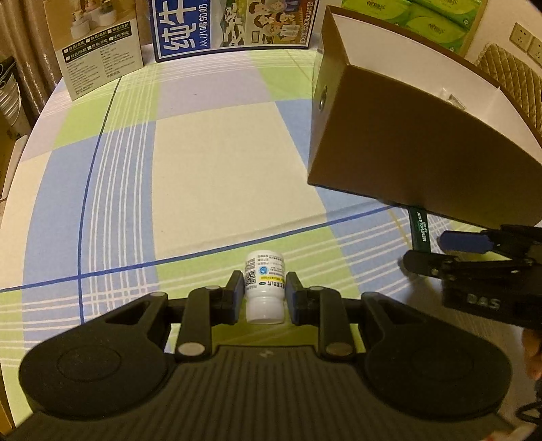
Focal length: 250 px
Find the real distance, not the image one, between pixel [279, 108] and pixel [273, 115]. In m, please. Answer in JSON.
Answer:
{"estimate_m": 0.019}
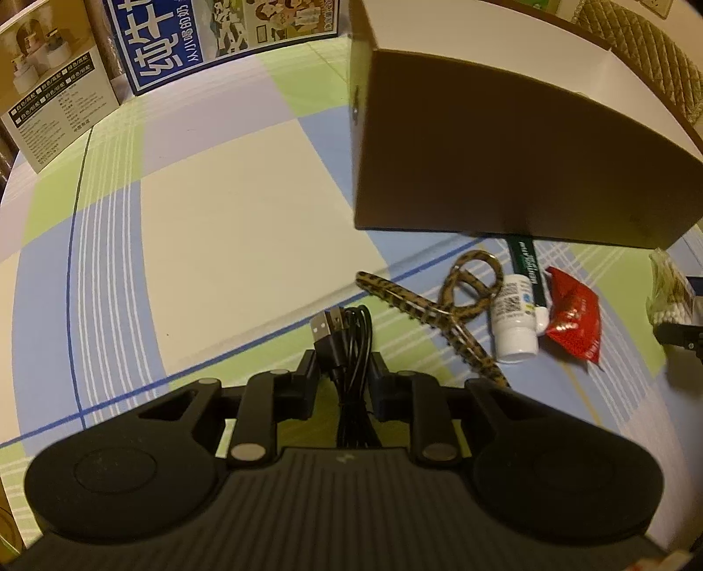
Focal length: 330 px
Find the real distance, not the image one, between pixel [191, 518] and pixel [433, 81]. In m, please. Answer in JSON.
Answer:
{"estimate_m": 0.155}
